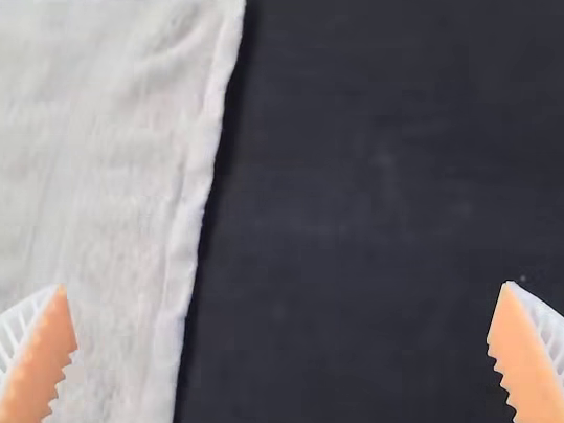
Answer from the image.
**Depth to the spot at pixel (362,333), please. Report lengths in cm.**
24.5

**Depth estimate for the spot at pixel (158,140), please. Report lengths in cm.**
28.3

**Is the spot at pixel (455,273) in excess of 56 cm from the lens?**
no

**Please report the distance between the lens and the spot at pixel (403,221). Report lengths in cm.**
26.7

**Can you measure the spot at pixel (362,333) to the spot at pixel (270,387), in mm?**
46

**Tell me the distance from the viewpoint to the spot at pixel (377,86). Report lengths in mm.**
299

